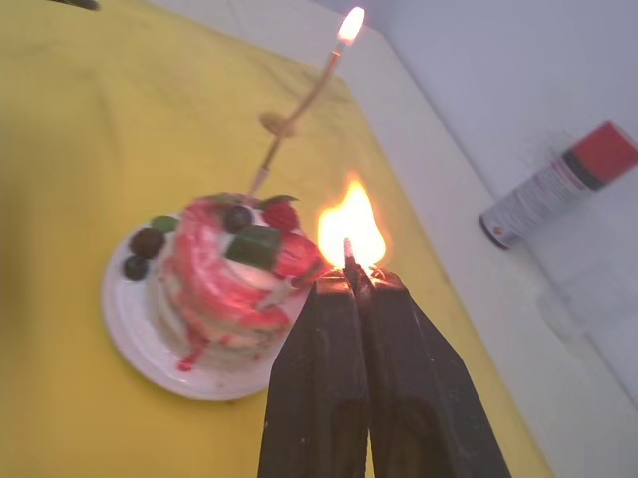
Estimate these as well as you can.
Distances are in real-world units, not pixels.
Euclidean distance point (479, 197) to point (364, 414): 0.60 metres
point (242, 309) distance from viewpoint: 0.18 metres
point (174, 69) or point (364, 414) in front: point (364, 414)
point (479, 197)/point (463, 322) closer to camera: point (463, 322)
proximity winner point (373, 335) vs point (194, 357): point (373, 335)
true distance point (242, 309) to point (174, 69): 0.28 metres
